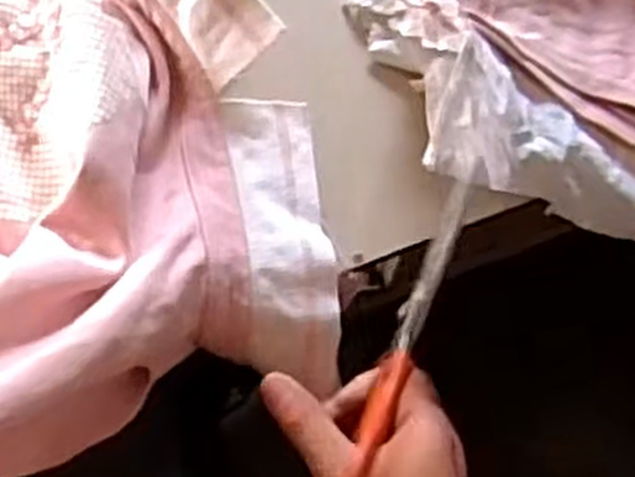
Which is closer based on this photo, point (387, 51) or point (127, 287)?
point (127, 287)

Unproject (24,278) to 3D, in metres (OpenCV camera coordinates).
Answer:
(-0.126, 0.017, 0.403)

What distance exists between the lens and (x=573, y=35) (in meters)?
0.568

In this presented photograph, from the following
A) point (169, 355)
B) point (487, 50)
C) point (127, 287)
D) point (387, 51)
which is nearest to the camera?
point (127, 287)

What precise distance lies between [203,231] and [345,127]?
4.83 inches

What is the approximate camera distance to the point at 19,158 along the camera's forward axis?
50.0 cm

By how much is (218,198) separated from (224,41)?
0.092 m

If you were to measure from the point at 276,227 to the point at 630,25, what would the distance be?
253mm

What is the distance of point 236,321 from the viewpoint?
0.492 metres

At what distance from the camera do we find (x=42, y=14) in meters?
0.510

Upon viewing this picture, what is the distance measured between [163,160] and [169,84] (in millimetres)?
45

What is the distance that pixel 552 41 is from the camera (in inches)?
21.97

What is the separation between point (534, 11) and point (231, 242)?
234mm

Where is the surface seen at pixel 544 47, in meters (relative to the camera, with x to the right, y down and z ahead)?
(0.130, -0.110, 0.549)

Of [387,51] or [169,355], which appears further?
[387,51]

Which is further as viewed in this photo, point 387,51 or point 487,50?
point 387,51

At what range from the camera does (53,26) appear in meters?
0.503

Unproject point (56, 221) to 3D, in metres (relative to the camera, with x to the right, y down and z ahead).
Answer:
(-0.129, -0.008, 0.459)

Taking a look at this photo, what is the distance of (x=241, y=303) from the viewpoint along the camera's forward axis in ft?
1.608

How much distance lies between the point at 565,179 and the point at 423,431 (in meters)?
0.166

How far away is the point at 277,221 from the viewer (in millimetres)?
510

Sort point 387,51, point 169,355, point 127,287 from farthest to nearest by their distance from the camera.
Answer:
point 387,51 → point 169,355 → point 127,287

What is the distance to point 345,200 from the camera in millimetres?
546
